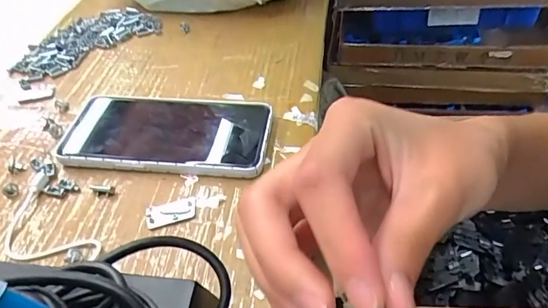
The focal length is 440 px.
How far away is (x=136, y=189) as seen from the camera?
32.9cm

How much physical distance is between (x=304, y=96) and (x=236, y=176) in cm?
11.3

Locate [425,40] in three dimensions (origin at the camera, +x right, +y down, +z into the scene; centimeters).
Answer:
(34.1, -25.6, 98.5)

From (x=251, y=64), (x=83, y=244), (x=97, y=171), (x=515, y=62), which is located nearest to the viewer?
(x=83, y=244)

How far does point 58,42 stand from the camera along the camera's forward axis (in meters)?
0.470

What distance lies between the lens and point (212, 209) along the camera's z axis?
311 mm

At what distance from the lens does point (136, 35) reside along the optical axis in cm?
48.7

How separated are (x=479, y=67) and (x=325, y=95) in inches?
12.85

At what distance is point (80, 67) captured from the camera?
0.452 metres

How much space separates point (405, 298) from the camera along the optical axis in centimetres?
12.2

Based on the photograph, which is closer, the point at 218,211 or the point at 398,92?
the point at 218,211

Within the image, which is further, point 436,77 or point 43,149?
point 436,77

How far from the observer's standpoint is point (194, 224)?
0.992ft

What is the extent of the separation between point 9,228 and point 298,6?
37.6 centimetres

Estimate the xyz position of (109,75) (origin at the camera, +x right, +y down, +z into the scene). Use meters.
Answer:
(-0.165, -0.079, 0.440)

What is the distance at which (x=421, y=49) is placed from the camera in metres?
0.920

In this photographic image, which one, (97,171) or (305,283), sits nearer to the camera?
(305,283)

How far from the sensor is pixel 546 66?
904 millimetres

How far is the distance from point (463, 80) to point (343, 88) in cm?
25.5

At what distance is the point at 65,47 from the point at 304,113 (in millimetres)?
272

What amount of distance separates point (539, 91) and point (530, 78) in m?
0.050

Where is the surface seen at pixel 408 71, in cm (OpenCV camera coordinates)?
(28.9, -17.7, 94.4)

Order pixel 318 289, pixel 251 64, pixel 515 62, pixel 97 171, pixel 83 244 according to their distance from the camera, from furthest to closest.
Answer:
pixel 515 62
pixel 251 64
pixel 97 171
pixel 83 244
pixel 318 289
